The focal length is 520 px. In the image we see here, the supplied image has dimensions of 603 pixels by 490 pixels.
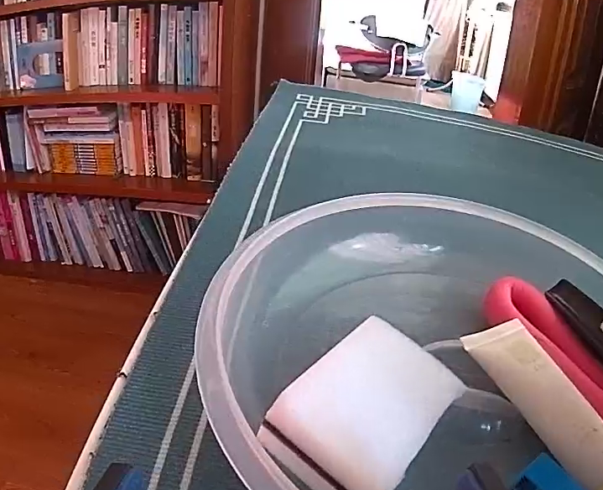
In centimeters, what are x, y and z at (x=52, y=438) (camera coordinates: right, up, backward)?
(-53.9, -39.6, -95.5)

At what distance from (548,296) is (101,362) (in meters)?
1.137

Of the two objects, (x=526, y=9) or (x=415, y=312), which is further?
(x=526, y=9)

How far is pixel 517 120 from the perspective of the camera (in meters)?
0.643

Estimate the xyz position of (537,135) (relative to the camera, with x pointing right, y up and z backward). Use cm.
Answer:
(26.9, 13.5, -54.4)

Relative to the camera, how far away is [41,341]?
1207 millimetres

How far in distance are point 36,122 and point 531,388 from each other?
55.13 inches

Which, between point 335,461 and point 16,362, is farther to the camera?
point 16,362

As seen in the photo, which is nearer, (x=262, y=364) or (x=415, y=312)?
(x=262, y=364)

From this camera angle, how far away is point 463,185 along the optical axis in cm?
39.4

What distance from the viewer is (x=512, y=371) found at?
0.625 ft

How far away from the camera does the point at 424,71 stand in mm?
2939

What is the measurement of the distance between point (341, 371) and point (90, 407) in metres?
1.050

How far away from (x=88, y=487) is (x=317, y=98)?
46.7 centimetres

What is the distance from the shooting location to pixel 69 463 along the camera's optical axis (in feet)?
2.971

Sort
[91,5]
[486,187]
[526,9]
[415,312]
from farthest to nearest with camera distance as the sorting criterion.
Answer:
1. [91,5]
2. [526,9]
3. [486,187]
4. [415,312]

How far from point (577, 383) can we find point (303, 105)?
40.3cm

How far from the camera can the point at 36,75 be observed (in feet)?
3.889

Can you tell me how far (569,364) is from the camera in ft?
0.654

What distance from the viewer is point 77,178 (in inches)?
51.44

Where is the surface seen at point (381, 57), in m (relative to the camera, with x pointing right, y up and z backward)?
(0.442, 1.073, -2.766)

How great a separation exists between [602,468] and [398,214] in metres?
0.164

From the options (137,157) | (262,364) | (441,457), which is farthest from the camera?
(137,157)
